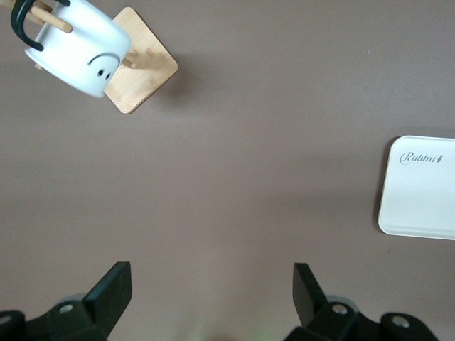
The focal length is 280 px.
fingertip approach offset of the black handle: 13.5 cm.
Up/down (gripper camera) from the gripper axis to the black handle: Up.
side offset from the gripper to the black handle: 20.7 cm to the left.
